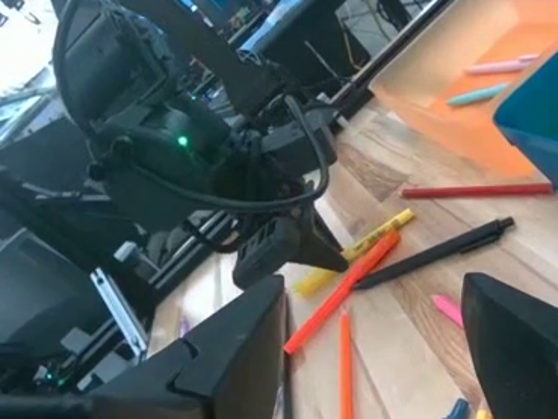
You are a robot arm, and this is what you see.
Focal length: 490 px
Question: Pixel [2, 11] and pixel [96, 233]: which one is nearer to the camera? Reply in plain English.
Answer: Pixel [96, 233].

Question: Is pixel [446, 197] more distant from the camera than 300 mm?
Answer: yep

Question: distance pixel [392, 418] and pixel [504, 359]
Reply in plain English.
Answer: Around 229 mm.

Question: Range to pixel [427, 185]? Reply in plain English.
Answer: I'd estimate 443 mm.

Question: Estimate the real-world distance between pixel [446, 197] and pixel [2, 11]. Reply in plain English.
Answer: 4025 mm

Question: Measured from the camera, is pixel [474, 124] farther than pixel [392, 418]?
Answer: yep

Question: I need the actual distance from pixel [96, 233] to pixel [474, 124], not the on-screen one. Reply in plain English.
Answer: Estimated: 584 mm.

